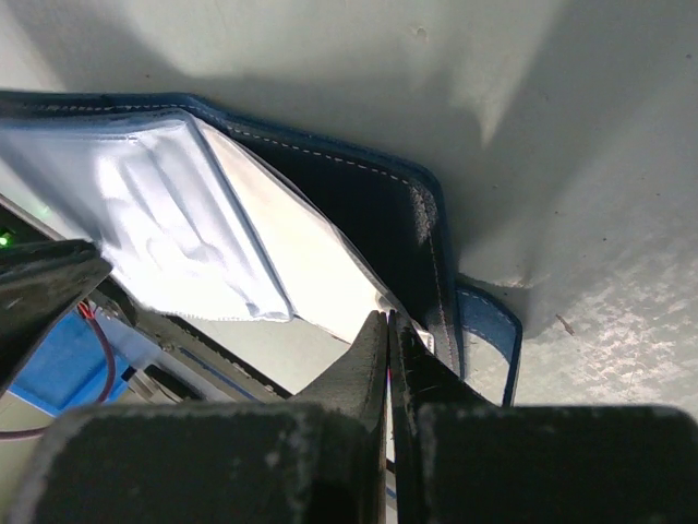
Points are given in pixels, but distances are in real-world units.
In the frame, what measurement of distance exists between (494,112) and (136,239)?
0.456ft

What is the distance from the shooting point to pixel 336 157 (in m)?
0.10

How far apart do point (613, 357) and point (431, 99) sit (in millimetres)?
75

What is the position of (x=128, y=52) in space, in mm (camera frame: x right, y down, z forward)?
(-58, -55, 129)

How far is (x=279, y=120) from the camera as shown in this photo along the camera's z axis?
11.4 centimetres

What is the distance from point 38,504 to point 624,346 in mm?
109

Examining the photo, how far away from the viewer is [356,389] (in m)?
0.08

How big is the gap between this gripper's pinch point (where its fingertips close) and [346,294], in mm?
16

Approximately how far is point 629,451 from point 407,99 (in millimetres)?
72

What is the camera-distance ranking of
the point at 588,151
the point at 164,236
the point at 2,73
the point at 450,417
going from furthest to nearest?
the point at 2,73 → the point at 164,236 → the point at 588,151 → the point at 450,417

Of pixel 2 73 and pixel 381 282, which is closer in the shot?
pixel 381 282

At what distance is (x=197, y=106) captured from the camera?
122 millimetres

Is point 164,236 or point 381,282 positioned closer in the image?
point 381,282

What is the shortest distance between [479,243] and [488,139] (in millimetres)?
29

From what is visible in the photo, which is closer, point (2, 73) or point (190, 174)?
point (190, 174)

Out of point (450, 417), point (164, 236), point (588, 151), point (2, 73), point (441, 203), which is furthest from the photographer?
point (2, 73)

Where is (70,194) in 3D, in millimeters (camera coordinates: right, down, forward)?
(-93, -22, 165)

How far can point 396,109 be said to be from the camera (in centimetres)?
9.1

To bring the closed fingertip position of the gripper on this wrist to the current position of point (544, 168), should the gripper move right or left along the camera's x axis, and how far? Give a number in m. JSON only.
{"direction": "right", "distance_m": 0.021}

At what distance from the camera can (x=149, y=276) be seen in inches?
7.69

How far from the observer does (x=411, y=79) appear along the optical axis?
0.274ft

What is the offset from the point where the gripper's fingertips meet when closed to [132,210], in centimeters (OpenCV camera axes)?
(-8.3, -3.5, 1.0)

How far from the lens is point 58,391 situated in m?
0.68

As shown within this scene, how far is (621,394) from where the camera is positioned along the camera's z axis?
0.12 meters

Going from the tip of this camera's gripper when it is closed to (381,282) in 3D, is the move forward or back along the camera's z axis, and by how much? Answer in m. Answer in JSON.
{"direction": "back", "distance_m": 0.020}

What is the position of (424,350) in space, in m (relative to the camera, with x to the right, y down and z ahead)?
(0.017, 0.020, 0.105)
